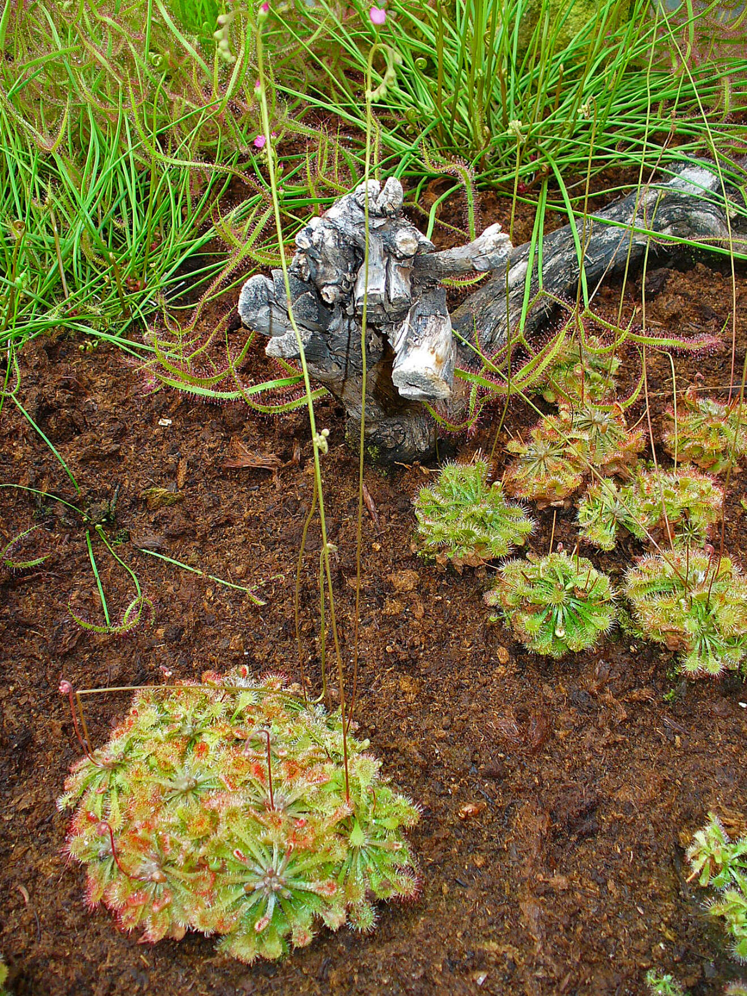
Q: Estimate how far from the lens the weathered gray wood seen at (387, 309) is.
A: 30.7 centimeters
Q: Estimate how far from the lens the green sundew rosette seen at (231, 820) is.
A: 25.9 centimeters
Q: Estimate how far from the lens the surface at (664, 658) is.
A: 32.1 centimeters
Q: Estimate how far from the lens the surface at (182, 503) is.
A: 36.7 centimeters
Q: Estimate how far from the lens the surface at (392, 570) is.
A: 34.7 centimeters
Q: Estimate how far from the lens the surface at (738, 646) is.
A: 31.1 centimeters
